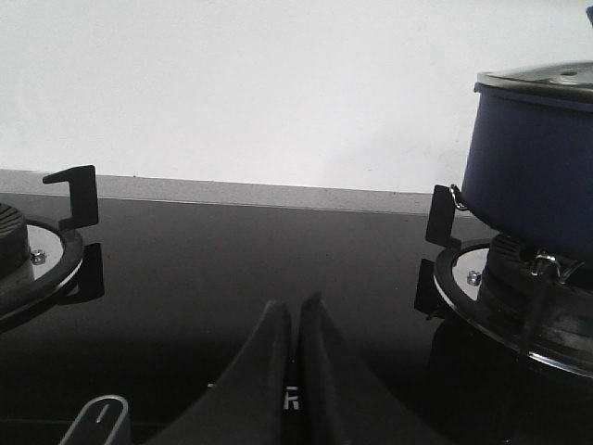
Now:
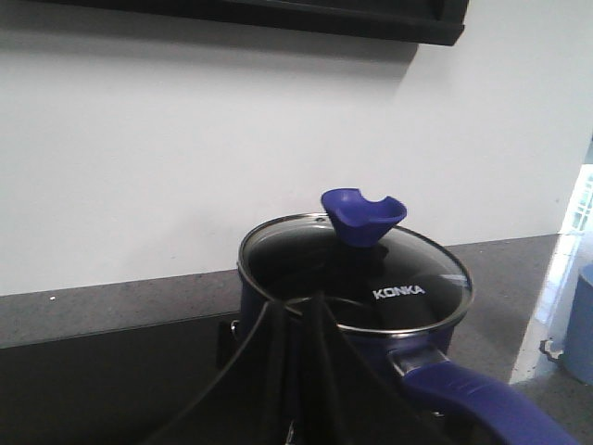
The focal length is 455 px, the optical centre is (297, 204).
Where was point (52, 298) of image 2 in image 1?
[260, 188]
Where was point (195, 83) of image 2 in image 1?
out of view
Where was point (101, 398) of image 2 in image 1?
[307, 250]
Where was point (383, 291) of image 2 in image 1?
out of view
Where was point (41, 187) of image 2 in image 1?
[265, 81]
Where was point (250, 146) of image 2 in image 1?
[464, 54]
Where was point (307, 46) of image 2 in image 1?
out of view
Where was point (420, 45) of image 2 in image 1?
out of view
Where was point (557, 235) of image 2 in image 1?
out of view
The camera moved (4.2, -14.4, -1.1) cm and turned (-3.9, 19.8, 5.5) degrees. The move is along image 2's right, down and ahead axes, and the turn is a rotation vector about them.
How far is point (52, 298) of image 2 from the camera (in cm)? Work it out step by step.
In image 1: (260, 188)
Lens distortion: small
With the camera's turn undone = (260, 188) rotated by (3.9, -19.8, -5.5) degrees = (87, 166)
Shift in y = 166 - 298 = -132 px
Pixels from centre = 166 - 204 = -38 px
Depth = (focal length * move down - pixels from centre * move ahead) / shift = (455 * (-14.4) - (-38) * (-1.1)) / (-132) = (-6552 - 41.8) / (-132) = -6593.8 / (-132) = 50.0 cm
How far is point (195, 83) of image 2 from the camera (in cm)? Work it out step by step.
In image 1: out of view, so can't triangulate
Depth by eye ~ 49.6 cm
